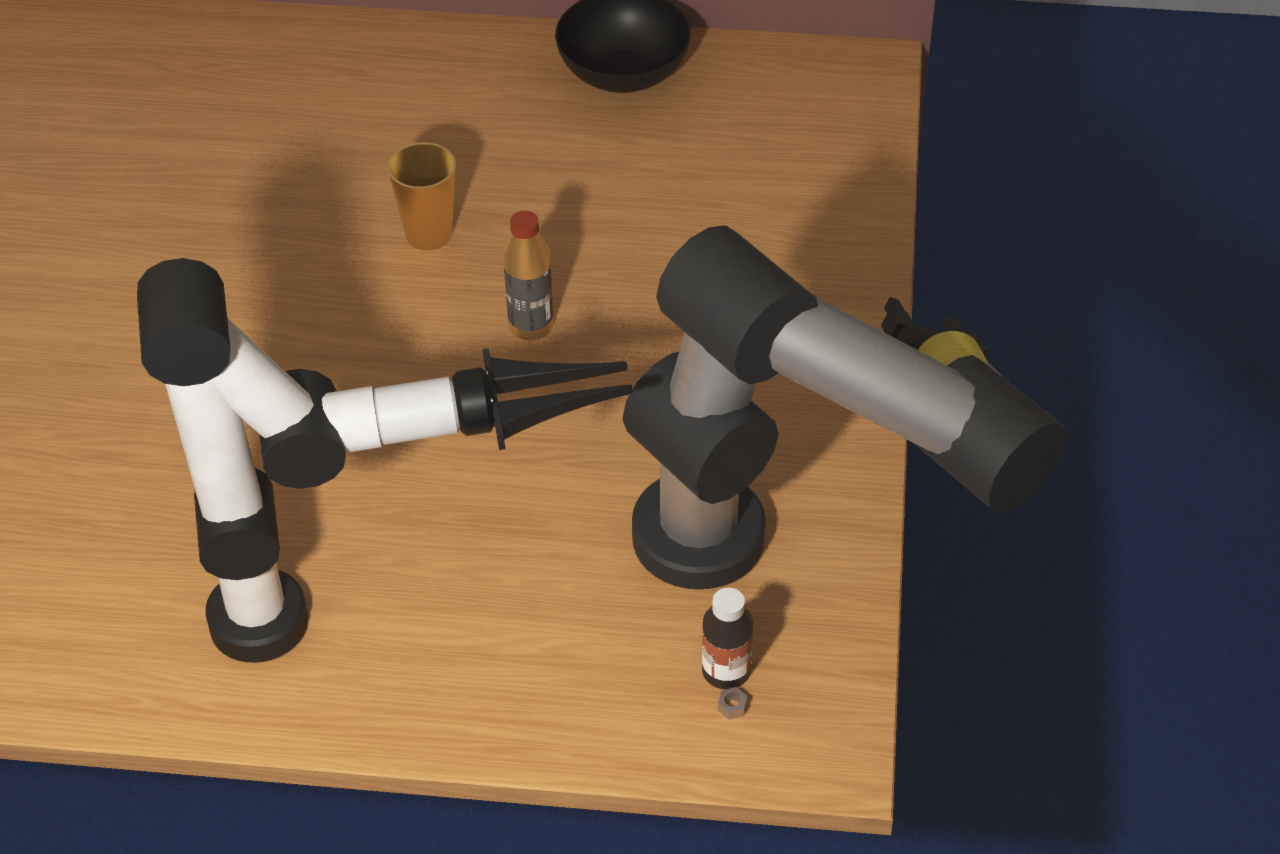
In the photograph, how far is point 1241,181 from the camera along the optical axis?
11.902 ft

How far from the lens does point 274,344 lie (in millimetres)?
2532

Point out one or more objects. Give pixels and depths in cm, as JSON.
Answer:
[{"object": "cup", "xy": [424, 193], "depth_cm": 254.8}, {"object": "bowl", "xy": [623, 42], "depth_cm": 286.1}]

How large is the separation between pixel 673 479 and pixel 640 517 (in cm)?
10.4

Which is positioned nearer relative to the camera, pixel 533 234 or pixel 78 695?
pixel 78 695

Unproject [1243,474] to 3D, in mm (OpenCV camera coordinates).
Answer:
(848, 67, 3228)

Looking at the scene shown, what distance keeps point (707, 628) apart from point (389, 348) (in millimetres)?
564

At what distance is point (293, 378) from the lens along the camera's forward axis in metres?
2.082

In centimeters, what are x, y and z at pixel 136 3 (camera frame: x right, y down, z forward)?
(-64.3, -54.1, 293.2)

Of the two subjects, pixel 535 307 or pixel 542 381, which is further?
pixel 535 307

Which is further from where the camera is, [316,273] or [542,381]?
[316,273]

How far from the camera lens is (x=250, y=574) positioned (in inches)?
84.83

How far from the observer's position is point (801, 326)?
6.884 feet

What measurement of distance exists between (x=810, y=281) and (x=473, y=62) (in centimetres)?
55.6

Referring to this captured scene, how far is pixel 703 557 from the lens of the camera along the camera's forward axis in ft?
7.498

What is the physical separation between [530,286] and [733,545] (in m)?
0.385

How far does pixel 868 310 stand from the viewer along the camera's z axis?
8.395 feet

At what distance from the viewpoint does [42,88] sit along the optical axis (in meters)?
2.823
